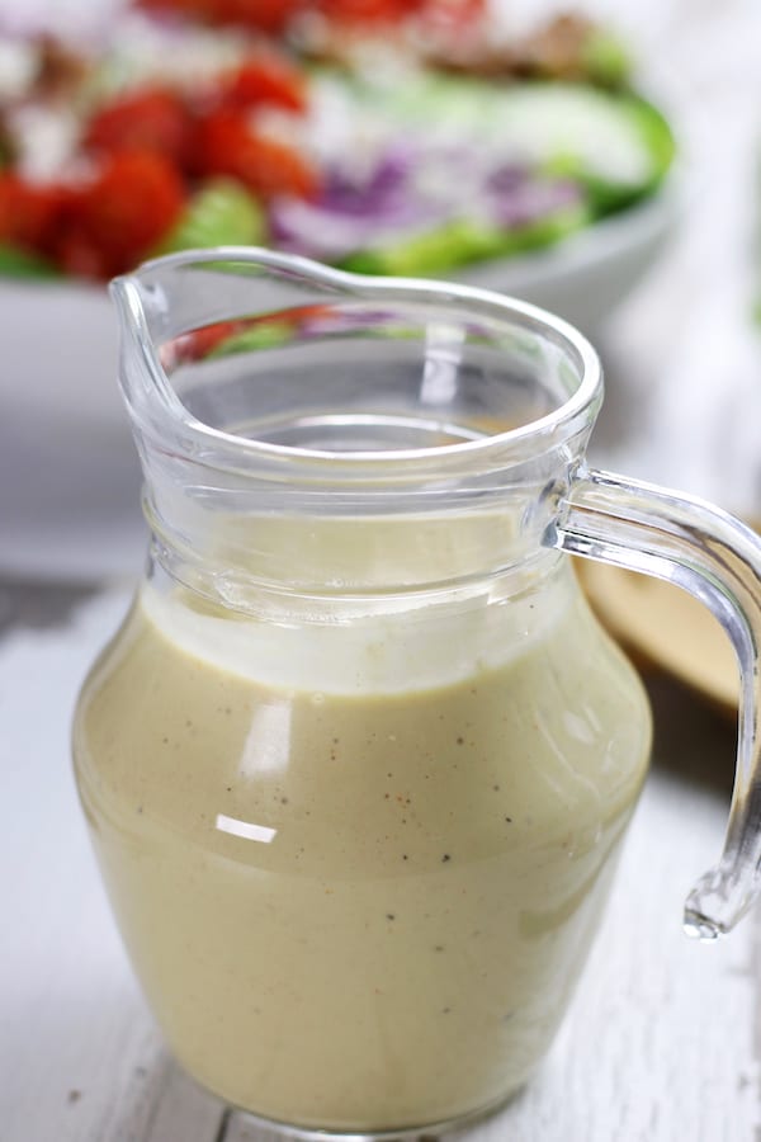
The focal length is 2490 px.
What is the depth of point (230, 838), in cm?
31.9
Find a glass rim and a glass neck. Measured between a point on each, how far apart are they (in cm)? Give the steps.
Glass rim: at (360, 292), depth: about 35.6 cm
Glass neck: at (350, 547), depth: about 32.4 cm
Gap in the image plane: about 3.7 cm
Depth gap = 35.6 - 32.4 = 3.2 cm
Total distance = sqrt(gap in the image plane^2 + depth gap^2) = sqrt(3.7^2 + 3.2^2) = 4.9 cm
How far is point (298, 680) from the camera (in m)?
0.318
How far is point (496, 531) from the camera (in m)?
0.318
